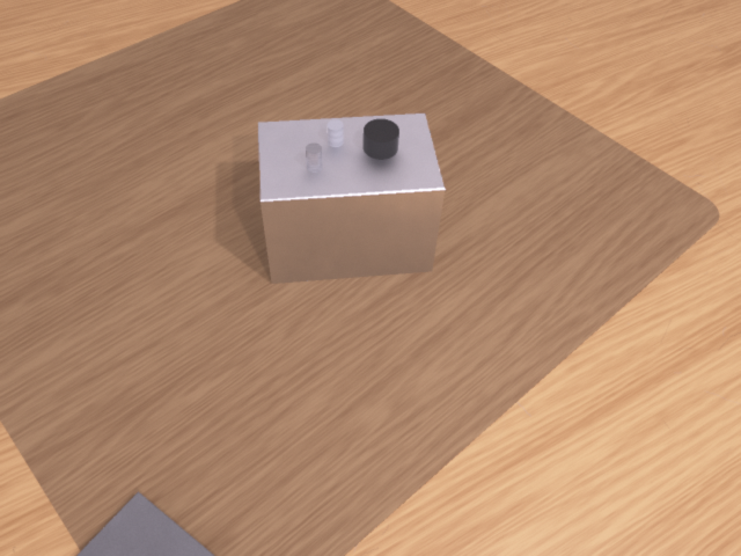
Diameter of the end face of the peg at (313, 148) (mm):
9
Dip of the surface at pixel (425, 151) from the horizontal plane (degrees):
0
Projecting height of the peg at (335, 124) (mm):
12
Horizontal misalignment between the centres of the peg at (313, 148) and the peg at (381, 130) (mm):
39
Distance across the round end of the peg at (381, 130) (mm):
19
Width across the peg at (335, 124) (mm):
9
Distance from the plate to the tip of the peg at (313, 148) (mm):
13
